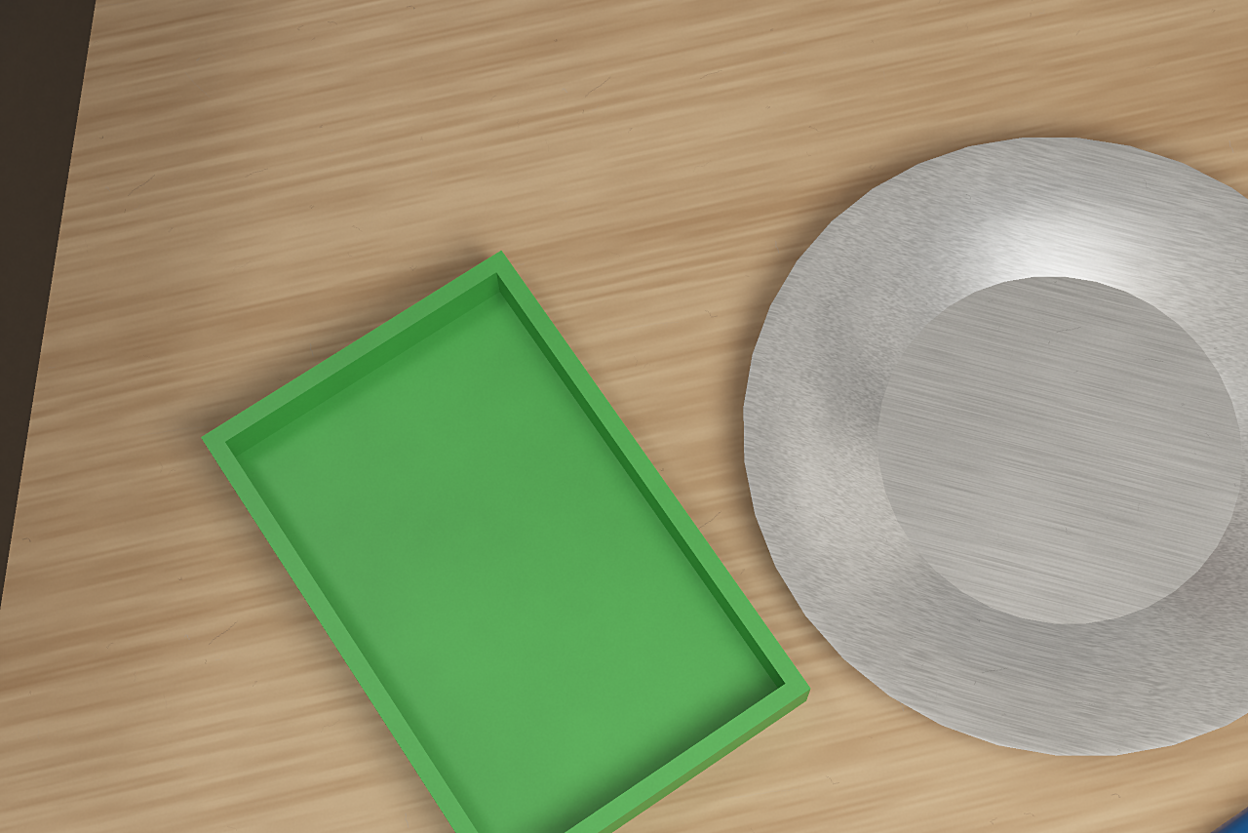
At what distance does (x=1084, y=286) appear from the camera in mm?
770

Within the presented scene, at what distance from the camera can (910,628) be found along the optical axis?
0.73 meters

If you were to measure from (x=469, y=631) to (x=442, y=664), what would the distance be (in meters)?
0.01

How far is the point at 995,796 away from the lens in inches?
28.45

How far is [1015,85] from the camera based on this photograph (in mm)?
798

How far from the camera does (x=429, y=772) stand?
27.78 inches

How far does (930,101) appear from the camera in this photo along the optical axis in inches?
31.34

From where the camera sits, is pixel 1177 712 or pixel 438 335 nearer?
pixel 1177 712

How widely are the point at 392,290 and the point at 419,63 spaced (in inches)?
3.35

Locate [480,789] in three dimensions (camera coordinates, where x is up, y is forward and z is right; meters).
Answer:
(-0.118, 0.722, -0.045)

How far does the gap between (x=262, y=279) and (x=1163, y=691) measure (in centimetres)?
32.6

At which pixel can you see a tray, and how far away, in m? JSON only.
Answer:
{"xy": [505, 567], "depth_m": 0.744}

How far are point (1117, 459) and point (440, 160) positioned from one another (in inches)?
9.88

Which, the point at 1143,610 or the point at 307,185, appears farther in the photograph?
the point at 307,185

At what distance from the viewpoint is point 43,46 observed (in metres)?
0.75

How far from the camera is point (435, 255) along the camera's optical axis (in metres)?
0.78

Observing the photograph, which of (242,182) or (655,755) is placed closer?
(655,755)

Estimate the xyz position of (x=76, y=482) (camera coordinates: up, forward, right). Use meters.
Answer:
(-0.022, 0.757, -0.181)
